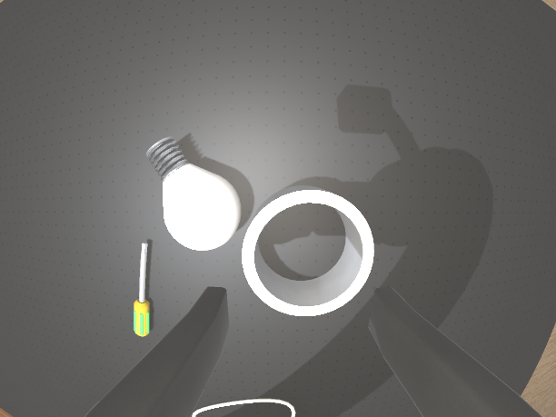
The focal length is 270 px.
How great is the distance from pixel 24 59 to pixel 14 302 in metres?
0.33

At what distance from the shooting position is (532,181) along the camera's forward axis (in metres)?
0.22

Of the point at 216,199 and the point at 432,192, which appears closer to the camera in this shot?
the point at 216,199

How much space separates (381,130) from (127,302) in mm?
295

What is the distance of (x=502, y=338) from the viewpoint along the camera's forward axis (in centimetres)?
25.6

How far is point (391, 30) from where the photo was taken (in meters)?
0.20

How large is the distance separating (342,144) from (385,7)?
0.499 feet

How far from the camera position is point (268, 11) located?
0.652 ft

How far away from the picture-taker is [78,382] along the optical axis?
257 millimetres

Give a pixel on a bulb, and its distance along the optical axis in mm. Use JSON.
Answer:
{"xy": [194, 199], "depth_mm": 167}

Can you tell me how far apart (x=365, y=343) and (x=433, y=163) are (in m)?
0.19

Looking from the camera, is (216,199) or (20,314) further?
(20,314)

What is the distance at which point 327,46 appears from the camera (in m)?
0.20

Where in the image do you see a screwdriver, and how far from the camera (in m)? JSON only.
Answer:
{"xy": [142, 303], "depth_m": 0.223}

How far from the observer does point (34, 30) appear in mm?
188

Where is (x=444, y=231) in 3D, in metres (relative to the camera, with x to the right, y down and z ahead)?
(0.164, 0.022, 0.230)

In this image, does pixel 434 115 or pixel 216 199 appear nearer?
pixel 216 199

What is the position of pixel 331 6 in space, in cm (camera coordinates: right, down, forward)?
(4.8, -18.7, 19.8)

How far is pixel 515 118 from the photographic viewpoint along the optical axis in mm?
213
